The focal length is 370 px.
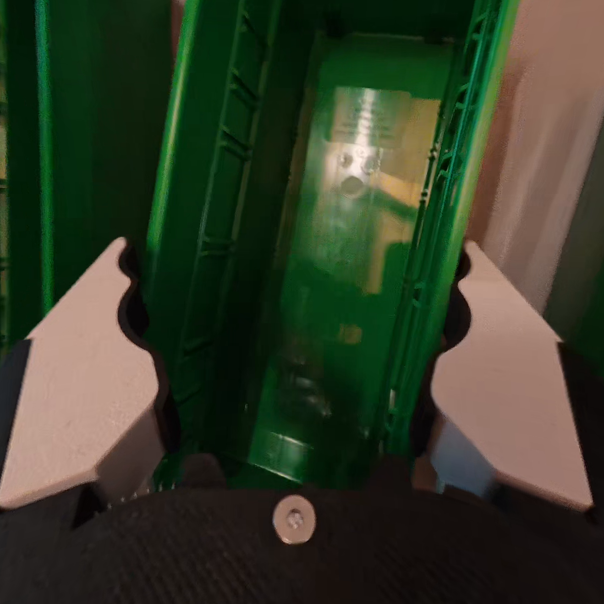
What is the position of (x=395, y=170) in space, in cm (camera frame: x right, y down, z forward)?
(4.8, -6.9, 18.5)

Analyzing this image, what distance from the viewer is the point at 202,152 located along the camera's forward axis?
0.428ft

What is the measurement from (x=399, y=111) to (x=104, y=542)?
0.651ft

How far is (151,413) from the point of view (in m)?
0.071

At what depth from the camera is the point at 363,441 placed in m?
0.209

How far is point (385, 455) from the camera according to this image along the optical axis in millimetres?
64

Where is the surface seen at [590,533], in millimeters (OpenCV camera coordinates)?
(41, 32, 57)

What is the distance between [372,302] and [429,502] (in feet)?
0.481

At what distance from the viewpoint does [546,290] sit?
0.190m

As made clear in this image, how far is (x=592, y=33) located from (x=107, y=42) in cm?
23.6

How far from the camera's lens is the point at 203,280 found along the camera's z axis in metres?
0.153

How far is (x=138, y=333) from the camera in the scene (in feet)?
0.331

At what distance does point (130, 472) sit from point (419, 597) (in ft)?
0.162

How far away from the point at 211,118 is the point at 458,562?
5.47 inches

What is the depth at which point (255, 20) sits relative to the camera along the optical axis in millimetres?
138

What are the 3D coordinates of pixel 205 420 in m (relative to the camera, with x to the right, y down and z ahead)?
(-0.047, 0.056, 0.188)

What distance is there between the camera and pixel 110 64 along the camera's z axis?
0.166m

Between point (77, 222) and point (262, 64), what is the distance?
0.349ft
